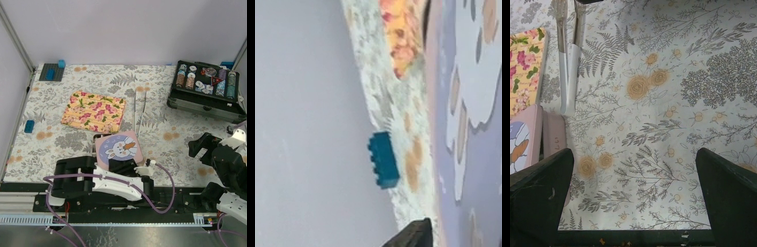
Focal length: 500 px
<question>Answer this for the image: the spot at column 287, row 6 closer to the camera than the spot at column 496, row 109?</question>
<answer>no</answer>
<question>What distance is the spot at column 490, row 11 from the camera at (mm)? No need to be exact. Just the number.</question>
<answer>114</answer>
<question>For this image, is the camera closer to the spot at column 472, row 104 or not, when compared with the spot at column 349, row 5?</question>
<answer>yes</answer>
<question>Compare the depth of the spot at column 334, row 209 and the spot at column 281, row 48. Which is farther?</question>
<answer>spot at column 281, row 48</answer>
<question>Kindly provide the distance between the spot at column 349, row 5 and the spot at column 496, row 109. I need it in mm. No need to be exact. Just the number.</question>
<answer>674</answer>
<question>I want to know how far the spot at column 490, row 11 is from the spot at column 281, row 48. I need it in mm. No need to be exact. Just the number.</question>
<answer>720</answer>
